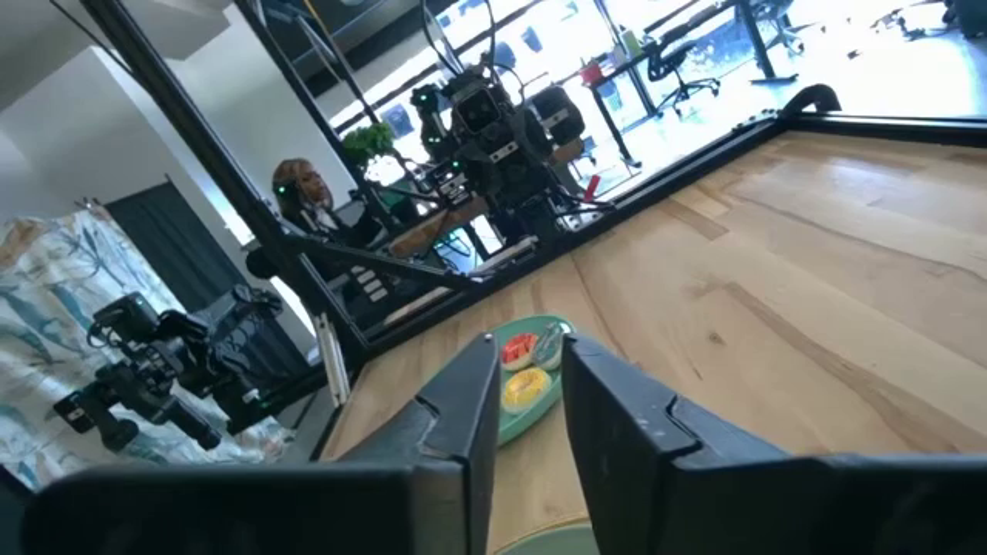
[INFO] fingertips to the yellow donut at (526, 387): 13.7 in
